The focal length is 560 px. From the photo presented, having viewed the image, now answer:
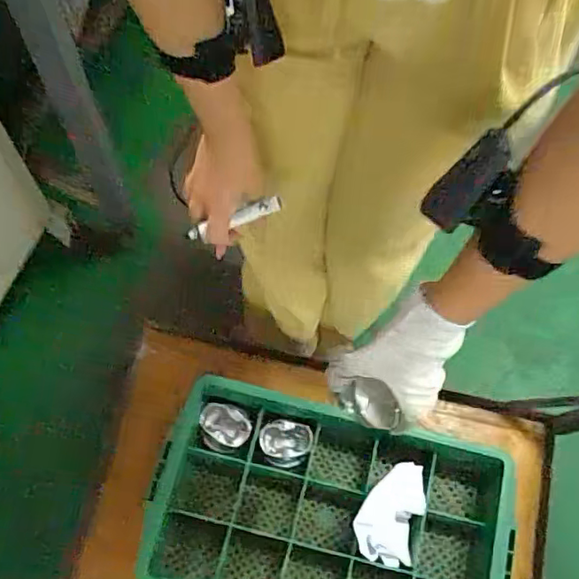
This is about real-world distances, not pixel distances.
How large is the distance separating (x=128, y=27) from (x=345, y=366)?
0.569m

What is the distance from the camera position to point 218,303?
43.77 inches

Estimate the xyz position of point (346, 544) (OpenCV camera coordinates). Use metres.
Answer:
(0.093, 0.409, 0.841)

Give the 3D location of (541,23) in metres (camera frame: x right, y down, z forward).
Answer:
(0.196, -0.202, 0.480)

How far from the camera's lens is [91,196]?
1020 millimetres

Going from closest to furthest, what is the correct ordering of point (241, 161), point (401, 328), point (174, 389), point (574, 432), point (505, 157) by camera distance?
point (505, 157), point (401, 328), point (241, 161), point (574, 432), point (174, 389)

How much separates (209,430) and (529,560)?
1.859ft

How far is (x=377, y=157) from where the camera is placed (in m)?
0.680

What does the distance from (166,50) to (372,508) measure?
64.1 cm

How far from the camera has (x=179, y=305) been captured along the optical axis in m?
1.091

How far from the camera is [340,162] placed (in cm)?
69.9

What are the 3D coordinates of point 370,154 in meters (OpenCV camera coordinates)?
(0.094, -0.151, 0.681)

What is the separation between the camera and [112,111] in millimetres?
863

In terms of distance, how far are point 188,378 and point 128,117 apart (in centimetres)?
47.2

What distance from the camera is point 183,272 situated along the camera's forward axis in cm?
109.5

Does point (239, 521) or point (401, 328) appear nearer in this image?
point (401, 328)

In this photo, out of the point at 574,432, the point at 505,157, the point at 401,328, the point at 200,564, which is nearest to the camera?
the point at 505,157

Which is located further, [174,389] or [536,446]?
[174,389]

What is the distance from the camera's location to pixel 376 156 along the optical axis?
0.680m

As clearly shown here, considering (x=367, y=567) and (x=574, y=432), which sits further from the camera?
(x=574, y=432)

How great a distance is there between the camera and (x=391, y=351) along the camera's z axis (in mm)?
495

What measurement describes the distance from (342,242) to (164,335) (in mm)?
454

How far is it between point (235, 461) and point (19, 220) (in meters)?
0.620
